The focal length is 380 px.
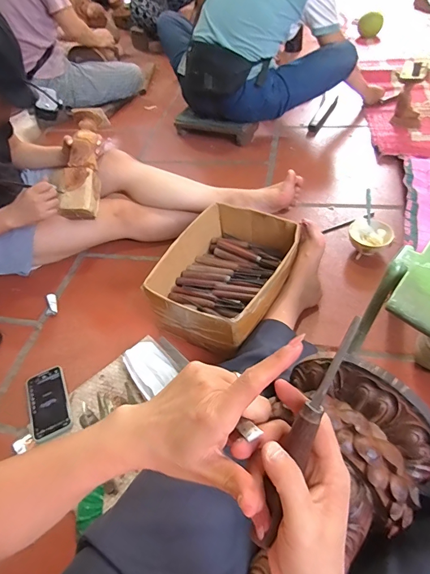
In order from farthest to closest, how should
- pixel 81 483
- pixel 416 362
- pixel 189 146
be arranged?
pixel 189 146 → pixel 416 362 → pixel 81 483

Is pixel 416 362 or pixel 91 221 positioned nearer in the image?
pixel 416 362

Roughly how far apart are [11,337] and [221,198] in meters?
0.617

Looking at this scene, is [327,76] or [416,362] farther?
[327,76]

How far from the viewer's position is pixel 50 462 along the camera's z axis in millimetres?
308

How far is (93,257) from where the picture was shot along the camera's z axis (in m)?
1.073

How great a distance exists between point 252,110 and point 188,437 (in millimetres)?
1242

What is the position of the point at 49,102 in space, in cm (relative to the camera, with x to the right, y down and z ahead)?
(-36.8, -41.1, 83.5)

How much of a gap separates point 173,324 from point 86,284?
331 mm

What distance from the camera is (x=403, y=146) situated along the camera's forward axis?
1.214 meters

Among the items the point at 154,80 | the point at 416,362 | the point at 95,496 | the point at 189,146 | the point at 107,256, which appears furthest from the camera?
the point at 154,80

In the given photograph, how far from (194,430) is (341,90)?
1.609 meters

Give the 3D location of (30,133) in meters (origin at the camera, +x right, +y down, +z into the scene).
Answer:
(-0.808, -0.669, 1.643)

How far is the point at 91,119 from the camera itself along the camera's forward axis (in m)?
0.997

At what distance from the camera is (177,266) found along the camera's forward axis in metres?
0.876

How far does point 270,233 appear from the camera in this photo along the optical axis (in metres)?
0.891

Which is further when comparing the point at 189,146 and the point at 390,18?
the point at 390,18

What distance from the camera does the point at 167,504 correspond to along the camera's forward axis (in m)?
0.436

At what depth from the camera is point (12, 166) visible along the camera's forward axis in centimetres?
103.4

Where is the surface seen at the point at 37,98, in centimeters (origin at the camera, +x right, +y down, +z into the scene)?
(-38.8, -41.1, 82.2)

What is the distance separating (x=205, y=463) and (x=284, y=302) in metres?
0.568

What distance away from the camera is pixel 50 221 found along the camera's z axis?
983 mm

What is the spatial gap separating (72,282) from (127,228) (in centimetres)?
20.6
